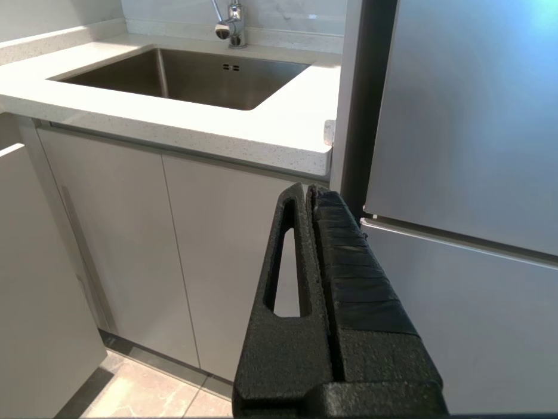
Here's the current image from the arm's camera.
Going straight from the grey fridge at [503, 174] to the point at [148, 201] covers 0.62 m.
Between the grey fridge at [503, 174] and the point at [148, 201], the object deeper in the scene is the point at [148, 201].
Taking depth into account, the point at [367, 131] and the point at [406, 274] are 0.21 m apart.
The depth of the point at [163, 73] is 1.15 m.
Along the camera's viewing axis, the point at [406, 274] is 0.53 m out.
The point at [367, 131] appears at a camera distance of 0.56 m.
